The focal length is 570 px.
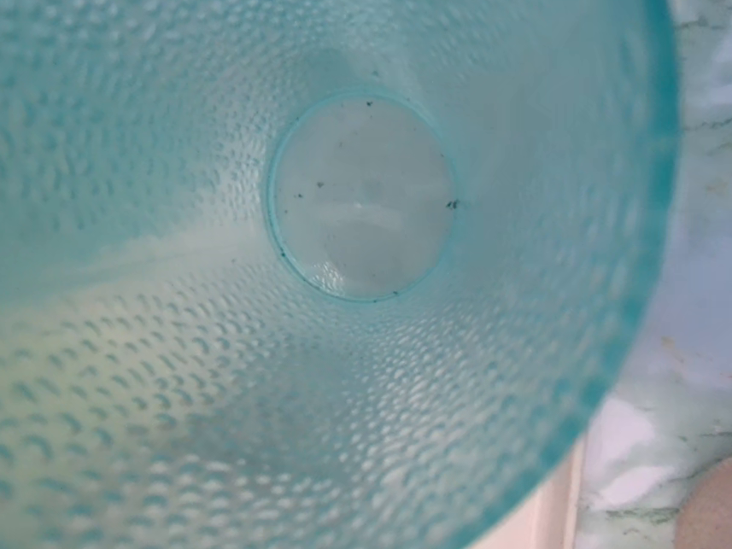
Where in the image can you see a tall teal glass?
[161,228]

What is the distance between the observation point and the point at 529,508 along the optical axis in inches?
6.47

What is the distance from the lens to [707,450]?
0.527 feet

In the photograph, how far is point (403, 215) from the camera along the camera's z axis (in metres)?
0.158

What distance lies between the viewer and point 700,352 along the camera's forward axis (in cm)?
15.9

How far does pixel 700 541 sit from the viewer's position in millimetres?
140
